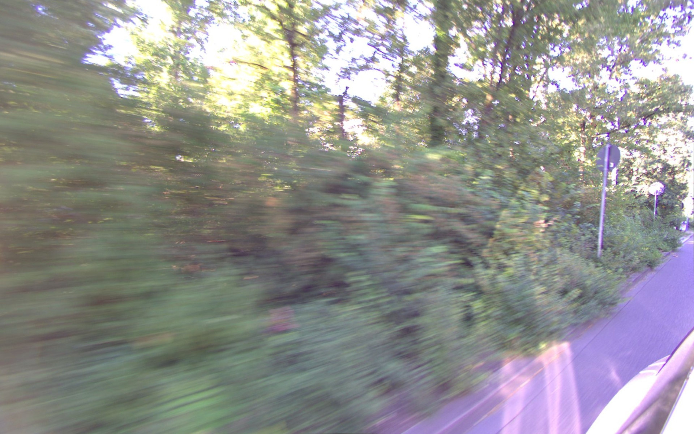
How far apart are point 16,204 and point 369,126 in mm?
3019

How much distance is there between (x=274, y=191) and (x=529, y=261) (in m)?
3.77

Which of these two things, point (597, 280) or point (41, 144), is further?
point (597, 280)

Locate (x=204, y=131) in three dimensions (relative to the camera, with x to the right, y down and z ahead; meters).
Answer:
(-1.46, -0.83, 3.80)

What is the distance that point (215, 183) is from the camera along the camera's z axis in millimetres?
3407

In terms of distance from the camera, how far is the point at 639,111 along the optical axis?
582 inches

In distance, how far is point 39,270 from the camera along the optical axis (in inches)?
82.5

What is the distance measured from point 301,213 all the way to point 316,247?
1.58 ft

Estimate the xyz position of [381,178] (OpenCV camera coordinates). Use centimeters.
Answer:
(42, -36, 390)

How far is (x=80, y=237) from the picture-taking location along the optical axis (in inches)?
88.9

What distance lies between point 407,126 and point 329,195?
1127mm

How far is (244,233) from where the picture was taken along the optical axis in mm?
3759

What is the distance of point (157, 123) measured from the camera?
127 inches

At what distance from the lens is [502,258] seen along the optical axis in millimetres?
4766

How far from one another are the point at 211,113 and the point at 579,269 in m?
5.91

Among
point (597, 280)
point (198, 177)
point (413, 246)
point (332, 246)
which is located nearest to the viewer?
point (332, 246)

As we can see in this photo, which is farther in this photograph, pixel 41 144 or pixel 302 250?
pixel 302 250

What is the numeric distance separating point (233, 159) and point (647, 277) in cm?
1015

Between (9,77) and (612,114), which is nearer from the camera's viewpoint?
(9,77)

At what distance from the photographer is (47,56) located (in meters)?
2.09

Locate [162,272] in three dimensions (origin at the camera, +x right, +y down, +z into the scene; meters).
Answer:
(-2.61, 0.83, 5.21)

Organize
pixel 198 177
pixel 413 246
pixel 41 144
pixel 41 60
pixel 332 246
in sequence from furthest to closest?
pixel 413 246
pixel 198 177
pixel 332 246
pixel 41 60
pixel 41 144

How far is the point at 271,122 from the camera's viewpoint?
130 inches
